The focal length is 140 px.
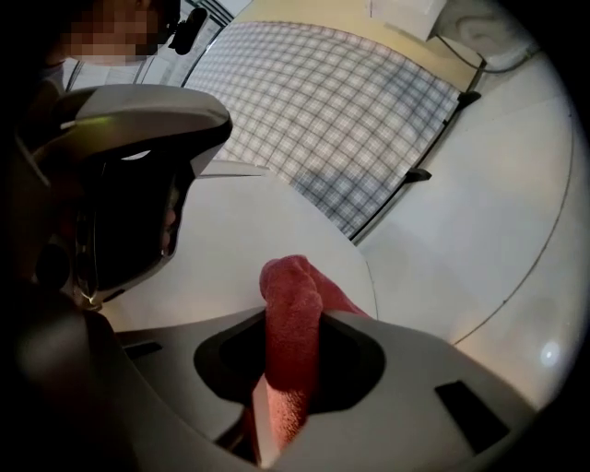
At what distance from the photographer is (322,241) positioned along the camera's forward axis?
1.061 feet

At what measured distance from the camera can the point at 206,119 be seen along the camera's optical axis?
4.9 centimetres

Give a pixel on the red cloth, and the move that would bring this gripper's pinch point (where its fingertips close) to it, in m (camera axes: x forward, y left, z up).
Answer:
(290,319), offset (-0.026, -0.004, 0.001)

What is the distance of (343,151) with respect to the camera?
0.495 m

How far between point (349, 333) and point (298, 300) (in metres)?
0.038

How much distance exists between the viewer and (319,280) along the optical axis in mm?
108

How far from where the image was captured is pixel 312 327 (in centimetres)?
7.9

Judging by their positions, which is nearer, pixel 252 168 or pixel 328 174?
pixel 252 168

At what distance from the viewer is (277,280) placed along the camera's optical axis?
0.098 metres

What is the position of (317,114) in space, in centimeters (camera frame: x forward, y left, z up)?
(47.5, -9.1, 51.5)

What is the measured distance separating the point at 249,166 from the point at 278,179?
107 millimetres

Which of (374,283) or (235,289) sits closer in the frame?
(235,289)

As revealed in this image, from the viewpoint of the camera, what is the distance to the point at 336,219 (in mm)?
589

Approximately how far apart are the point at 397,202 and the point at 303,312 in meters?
0.610

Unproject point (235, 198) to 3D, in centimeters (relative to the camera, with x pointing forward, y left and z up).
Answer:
(22.0, 10.1, 6.4)

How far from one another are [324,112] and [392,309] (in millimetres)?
725

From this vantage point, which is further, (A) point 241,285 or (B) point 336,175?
(B) point 336,175

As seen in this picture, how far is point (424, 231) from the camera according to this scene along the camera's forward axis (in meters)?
0.295
